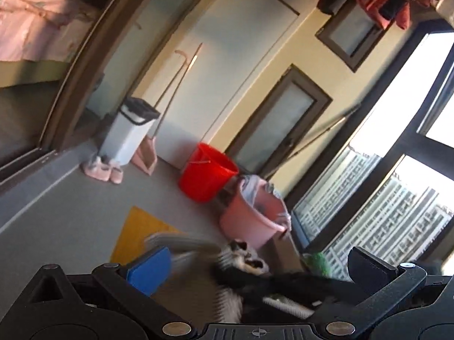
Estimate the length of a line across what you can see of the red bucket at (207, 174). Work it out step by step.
Actual size ≈ 30.3 cm
Edges: (186, 164), (225, 186)
Apparent size = √((225 - 186)² + (186 - 164)²) = 45 px
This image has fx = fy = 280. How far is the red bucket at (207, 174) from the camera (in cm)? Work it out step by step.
Depth = focal length · actual size / apparent size = 280 · 30.3 / 45 = 188.5 cm
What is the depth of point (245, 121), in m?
2.054
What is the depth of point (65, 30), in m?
1.158
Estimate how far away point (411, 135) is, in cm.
141.5
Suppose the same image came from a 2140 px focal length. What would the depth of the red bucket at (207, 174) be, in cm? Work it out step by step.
Depth = focal length · actual size / apparent size = 2140 · 30.3 / 45 = 1440.9 cm
